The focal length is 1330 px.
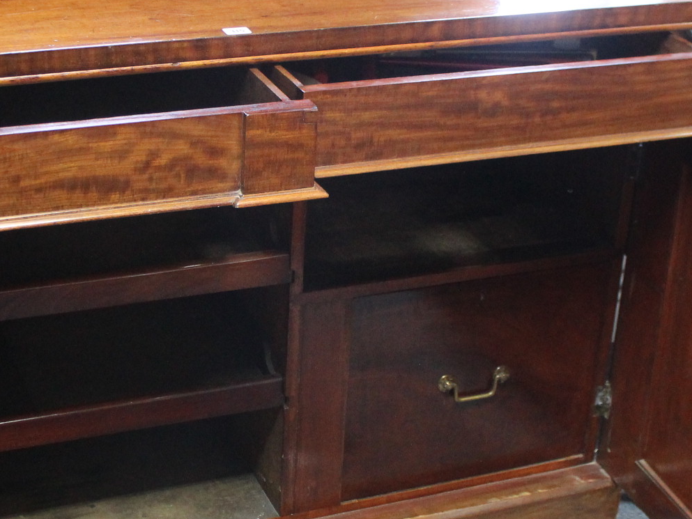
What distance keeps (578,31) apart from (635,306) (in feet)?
1.90

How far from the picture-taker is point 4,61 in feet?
5.31

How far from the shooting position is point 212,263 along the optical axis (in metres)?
1.98

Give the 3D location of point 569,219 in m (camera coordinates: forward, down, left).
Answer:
(2.36, -0.07, -0.39)

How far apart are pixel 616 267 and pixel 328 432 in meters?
0.57

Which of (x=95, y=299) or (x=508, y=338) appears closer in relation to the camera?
(x=95, y=299)

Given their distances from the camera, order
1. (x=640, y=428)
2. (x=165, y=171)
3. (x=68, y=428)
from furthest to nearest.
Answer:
1. (x=640, y=428)
2. (x=68, y=428)
3. (x=165, y=171)

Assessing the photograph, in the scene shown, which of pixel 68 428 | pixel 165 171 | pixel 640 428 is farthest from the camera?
pixel 640 428

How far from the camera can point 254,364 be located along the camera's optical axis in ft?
7.17

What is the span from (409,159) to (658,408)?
756 millimetres

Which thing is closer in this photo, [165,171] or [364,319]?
[165,171]

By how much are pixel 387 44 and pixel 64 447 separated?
103cm

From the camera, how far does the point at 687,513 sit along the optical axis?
224 centimetres

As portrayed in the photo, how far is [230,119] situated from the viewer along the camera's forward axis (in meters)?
1.69

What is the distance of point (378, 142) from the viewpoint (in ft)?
5.92

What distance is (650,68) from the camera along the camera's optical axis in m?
1.95

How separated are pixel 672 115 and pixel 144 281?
2.67ft

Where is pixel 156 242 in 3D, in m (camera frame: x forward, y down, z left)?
(2.05, -0.03, 0.30)

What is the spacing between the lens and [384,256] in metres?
2.20

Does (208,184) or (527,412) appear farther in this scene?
(527,412)

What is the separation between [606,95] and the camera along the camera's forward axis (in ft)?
6.36

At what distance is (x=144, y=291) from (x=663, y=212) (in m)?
0.86

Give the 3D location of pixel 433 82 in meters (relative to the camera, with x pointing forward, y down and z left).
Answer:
(1.82, -0.24, -0.12)
